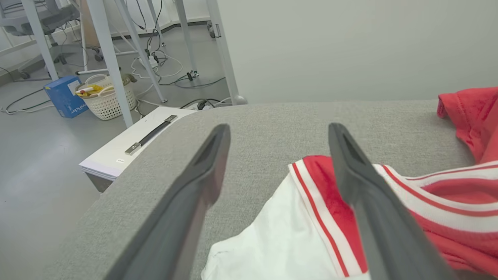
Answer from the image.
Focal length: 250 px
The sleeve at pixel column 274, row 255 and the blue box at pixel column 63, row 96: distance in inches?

62.1

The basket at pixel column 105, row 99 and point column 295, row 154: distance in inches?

48.6

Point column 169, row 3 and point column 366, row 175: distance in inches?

125.9

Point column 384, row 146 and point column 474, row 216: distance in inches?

5.3

